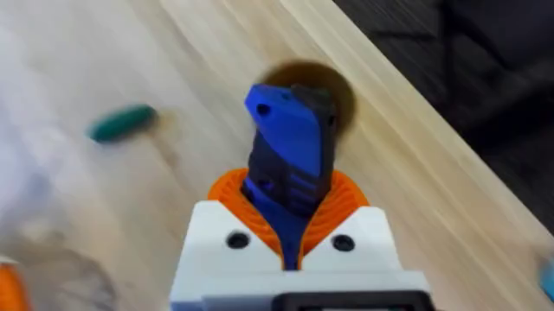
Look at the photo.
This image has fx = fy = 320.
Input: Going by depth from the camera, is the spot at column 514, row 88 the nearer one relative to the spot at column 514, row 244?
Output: no
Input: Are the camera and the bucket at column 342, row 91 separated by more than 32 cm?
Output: yes
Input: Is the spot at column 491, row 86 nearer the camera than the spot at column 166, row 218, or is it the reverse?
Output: spot at column 166, row 218
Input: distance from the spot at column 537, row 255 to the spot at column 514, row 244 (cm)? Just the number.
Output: 3.9
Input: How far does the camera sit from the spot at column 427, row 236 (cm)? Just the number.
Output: 47.2
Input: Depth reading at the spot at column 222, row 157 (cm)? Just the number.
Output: 47.1
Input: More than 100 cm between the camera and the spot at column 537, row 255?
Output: no
